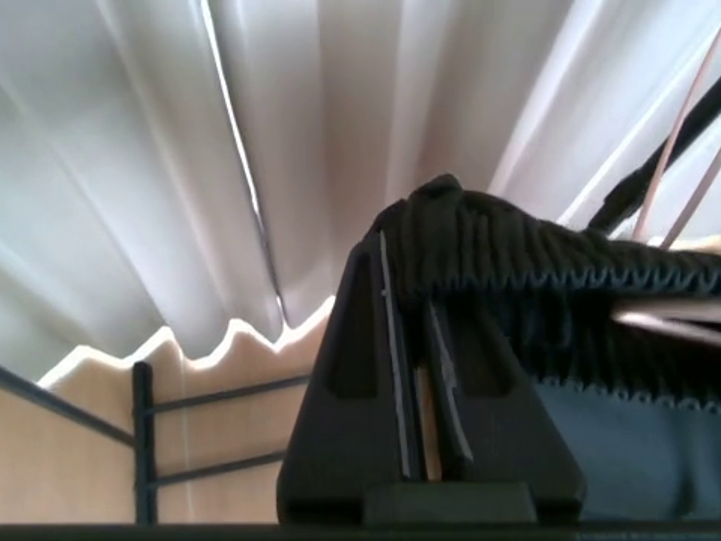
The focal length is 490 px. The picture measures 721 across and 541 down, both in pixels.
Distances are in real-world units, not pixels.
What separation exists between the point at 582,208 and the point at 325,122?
0.64 meters

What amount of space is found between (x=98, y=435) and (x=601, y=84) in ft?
4.13

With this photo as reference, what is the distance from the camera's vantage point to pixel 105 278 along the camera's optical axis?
0.94 metres

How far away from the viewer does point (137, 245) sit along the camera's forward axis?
2.809 feet

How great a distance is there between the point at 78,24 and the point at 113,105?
11.2 cm

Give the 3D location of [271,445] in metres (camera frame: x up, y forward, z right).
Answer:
(-0.411, 1.157, -0.211)

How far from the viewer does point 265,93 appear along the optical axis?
0.67 meters

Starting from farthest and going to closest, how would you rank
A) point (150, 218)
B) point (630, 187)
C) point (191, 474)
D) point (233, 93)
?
1. point (191, 474)
2. point (150, 218)
3. point (233, 93)
4. point (630, 187)

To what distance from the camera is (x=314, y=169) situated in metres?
0.85

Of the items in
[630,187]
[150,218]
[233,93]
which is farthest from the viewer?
[150,218]

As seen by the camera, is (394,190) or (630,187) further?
(394,190)

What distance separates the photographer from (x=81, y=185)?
2.312ft

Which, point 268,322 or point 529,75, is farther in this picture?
point 268,322

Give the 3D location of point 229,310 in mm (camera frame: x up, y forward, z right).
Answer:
(-96, 1195, -319)

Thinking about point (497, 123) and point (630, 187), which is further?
point (497, 123)

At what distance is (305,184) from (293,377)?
1.867ft

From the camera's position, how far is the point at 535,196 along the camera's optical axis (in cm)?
102.6

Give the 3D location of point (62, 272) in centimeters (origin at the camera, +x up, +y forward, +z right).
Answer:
(-0.4, 87.8, -53.3)

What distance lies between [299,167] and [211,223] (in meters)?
0.19

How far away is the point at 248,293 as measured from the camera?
111.8 centimetres

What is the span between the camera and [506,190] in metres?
0.99

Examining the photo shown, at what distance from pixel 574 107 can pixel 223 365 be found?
97.6cm

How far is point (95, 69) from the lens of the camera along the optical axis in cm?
56.2
